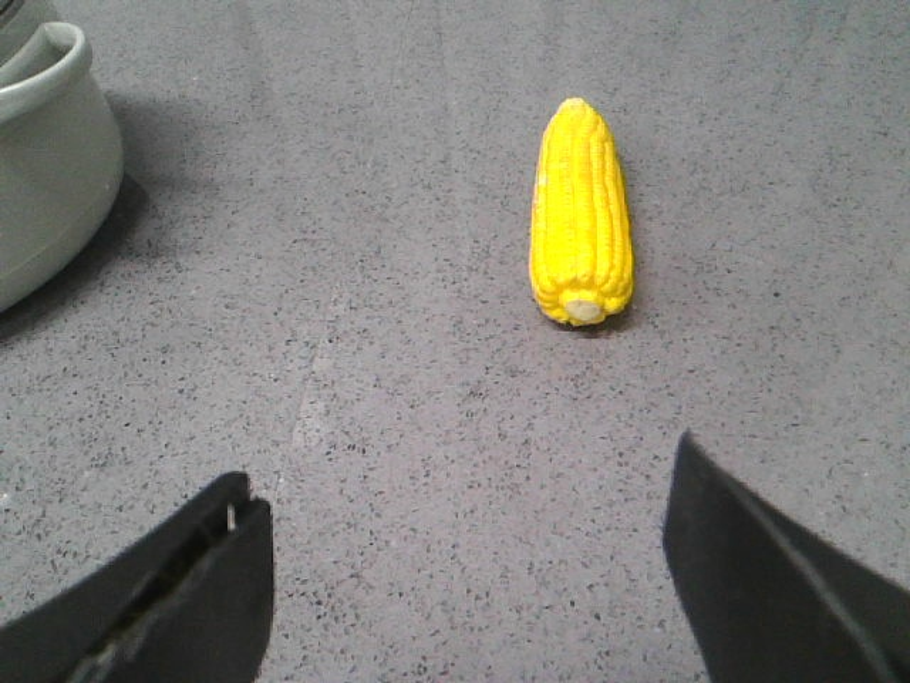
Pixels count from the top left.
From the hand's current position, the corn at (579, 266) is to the right.
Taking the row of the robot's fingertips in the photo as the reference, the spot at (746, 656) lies below it.
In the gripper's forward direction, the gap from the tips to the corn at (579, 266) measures 22.4 centimeters.
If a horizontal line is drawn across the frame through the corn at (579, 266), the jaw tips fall below it.
